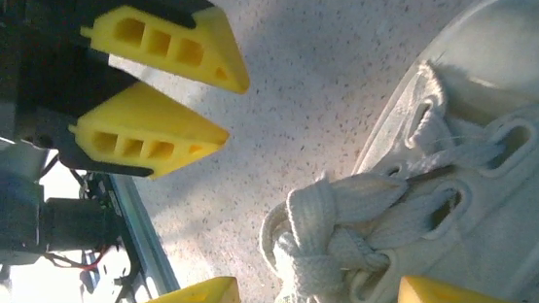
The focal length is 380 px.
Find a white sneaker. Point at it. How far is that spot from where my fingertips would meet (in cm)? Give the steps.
Where the fingertips would meet: at (318, 295), depth ≈ 9.3 cm
White sneaker: at (491, 155), depth ≈ 13.1 cm
Ahead = object depth - fingertip depth = 13.1 - 9.3 = 3.8 cm
Right of the fingertips ≈ 6.0 cm
Down from the fingertips ≈ -3.4 cm
Total distance = √(ahead² + right² + down²) = √(3.8² + 6.0² + (-3.4)²) = 7.9 cm
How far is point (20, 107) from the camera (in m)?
0.148
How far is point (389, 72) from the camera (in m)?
0.230
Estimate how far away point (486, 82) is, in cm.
14.2
